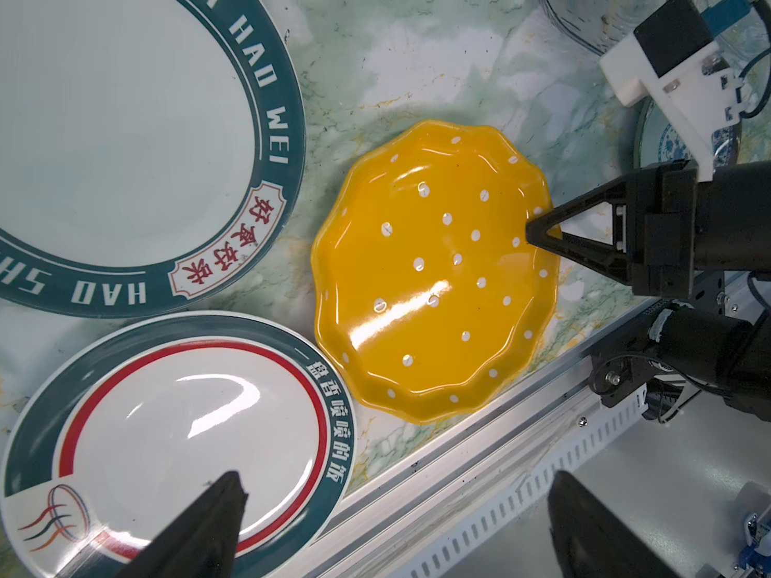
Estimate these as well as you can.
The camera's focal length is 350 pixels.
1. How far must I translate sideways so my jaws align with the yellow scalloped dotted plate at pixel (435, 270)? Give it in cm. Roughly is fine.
Right: 3 cm.
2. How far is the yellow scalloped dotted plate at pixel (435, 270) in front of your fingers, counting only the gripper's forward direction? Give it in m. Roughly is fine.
0.18 m.
